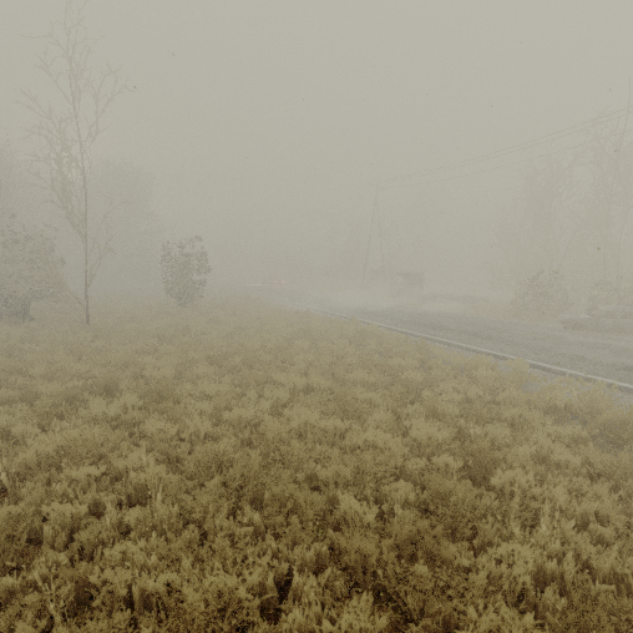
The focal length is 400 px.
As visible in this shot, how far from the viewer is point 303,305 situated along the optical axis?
2971 cm

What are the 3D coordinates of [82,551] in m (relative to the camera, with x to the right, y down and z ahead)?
(-2.72, 2.74, 4.49)

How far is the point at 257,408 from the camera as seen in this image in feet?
26.3

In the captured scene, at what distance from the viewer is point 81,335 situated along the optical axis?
15.9m

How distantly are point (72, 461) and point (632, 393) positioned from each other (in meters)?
12.0

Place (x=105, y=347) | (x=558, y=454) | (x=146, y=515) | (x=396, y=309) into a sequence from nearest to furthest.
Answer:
(x=146, y=515) < (x=558, y=454) < (x=105, y=347) < (x=396, y=309)

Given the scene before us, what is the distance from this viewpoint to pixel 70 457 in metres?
5.86

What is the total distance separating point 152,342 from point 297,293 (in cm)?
2658

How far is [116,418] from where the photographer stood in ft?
26.3

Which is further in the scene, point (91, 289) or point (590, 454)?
point (91, 289)

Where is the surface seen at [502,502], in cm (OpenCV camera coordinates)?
(245, 247, 536)

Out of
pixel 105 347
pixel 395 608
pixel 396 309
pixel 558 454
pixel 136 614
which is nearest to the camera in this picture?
pixel 136 614

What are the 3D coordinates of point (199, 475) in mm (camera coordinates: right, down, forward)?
(-1692, 2304, 5666)

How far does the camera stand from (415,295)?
33203 mm

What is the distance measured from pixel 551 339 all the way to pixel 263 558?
15314 mm

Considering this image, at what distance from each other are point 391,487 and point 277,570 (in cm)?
202

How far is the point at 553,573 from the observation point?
410cm

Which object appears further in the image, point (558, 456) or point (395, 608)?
point (558, 456)

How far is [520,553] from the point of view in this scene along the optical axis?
414 cm

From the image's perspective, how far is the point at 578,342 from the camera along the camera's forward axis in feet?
50.3

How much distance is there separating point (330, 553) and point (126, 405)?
5394 millimetres

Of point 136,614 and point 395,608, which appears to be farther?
point 395,608
